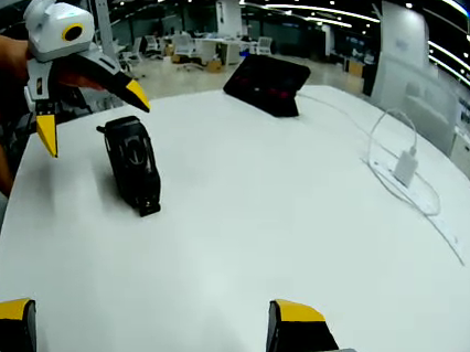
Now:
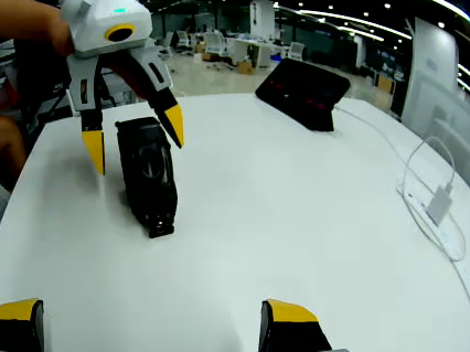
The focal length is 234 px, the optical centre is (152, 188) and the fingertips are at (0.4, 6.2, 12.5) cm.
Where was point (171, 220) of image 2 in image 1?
[157, 200]
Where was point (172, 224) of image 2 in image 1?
[159, 203]
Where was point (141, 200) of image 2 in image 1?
[130, 184]
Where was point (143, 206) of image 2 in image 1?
[132, 190]
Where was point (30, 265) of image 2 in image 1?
[32, 266]
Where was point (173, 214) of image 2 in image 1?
[158, 195]
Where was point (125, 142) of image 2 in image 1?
[112, 138]
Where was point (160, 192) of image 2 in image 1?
[145, 176]
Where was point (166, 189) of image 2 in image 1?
[150, 173]
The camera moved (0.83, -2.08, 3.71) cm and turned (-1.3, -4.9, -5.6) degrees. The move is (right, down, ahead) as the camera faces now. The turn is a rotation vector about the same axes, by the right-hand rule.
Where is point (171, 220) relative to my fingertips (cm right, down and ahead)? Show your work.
Match in image 1: (157, 200)
Lens distortion: small
With the camera's turn undone = (157, 200) rotated by (1.3, 4.9, 5.6) degrees = (176, 196)
Parallax in y = 196 - 220 = -24 px
Pixels from centre = 196 - 188 = 8 px
Depth = (focal length * move down - pixels from centre * move ahead) / parallax = (234 * (-2.08) - 8 * 3.71) / (-24) = (-486.72 - 29.68) / (-24) = -516.4 / (-24) = 21.5 cm
Right of the camera = (x - centre x) * depth / focal length = (171 - 152) * 21.5 / 234 = 1.7 cm
Down from the camera = (y - centre y) * depth / focal length = (220 - 188) * 21.5 / 234 = 2.9 cm
Offset = (right, down, depth) - fingertips = (1.7, 2.9, 21.5) - (0.4, 6.2, 12.5) = (1.3, -3.3, 9.0) cm
Would closing now pinch that exact spot? no
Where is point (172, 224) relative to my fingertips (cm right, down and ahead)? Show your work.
Match in image 1: (159, 203)
Lens distortion: small
With the camera's turn undone = (159, 203) rotated by (1.3, 4.9, 5.6) degrees = (178, 199)
Parallax in y = 199 - 224 = -25 px
Pixels from centre = 199 - 188 = 11 px
Depth = (focal length * move down - pixels from centre * move ahead) / parallax = (234 * (-2.08) - 11 * 3.71) / (-25) = (-486.72 - 40.81) / (-25) = -527.53 / (-25) = 21.1 cm
Right of the camera = (x - centre x) * depth / focal length = (172 - 152) * 21.1 / 234 = 1.8 cm
Down from the camera = (y - centre y) * depth / focal length = (224 - 188) * 21.1 / 234 = 3.2 cm
Offset = (right, down, depth) - fingertips = (1.8, 3.2, 21.1) - (0.4, 6.2, 12.5) = (1.4, -3.0, 8.6) cm
Would closing now pinch that exact spot? no
